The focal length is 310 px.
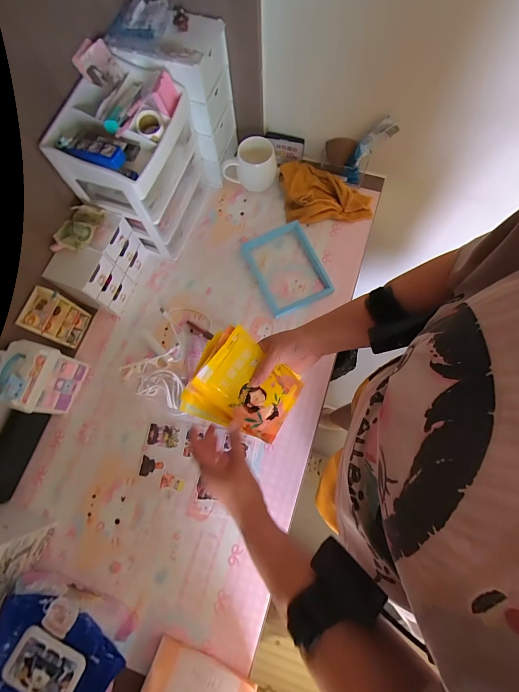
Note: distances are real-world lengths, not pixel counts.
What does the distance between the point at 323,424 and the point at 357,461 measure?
3.204 feet

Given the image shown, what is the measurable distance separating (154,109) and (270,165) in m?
0.25

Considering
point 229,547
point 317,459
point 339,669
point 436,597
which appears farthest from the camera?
point 317,459

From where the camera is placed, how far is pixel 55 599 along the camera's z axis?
1.457 ft

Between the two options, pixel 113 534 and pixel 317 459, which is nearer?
pixel 113 534

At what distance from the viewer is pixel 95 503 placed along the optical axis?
1.824 feet

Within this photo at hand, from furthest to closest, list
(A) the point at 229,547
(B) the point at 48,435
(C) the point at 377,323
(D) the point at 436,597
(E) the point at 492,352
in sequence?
(B) the point at 48,435 → (A) the point at 229,547 → (C) the point at 377,323 → (E) the point at 492,352 → (D) the point at 436,597

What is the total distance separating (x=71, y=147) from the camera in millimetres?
483

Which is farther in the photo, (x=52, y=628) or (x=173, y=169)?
(x=173, y=169)

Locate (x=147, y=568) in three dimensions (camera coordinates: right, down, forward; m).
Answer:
(-0.190, 0.375, 0.523)

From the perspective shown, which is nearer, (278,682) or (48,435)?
(48,435)

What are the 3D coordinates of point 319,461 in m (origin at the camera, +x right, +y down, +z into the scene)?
(0.238, 0.456, 1.229)

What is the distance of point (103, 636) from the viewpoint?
0.44m

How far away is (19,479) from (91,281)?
390 mm

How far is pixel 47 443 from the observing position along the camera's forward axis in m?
0.59

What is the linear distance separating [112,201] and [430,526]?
656 millimetres

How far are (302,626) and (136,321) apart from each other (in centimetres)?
56.4

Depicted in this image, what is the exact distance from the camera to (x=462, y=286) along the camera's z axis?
0.33 m

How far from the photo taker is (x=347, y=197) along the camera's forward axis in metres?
0.68

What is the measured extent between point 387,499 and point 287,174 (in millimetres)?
707

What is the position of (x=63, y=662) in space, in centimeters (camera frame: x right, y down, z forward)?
(-26.2, 42.3, 41.5)

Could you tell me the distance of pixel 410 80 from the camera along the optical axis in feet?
1.98

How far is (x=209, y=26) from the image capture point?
54.4 cm
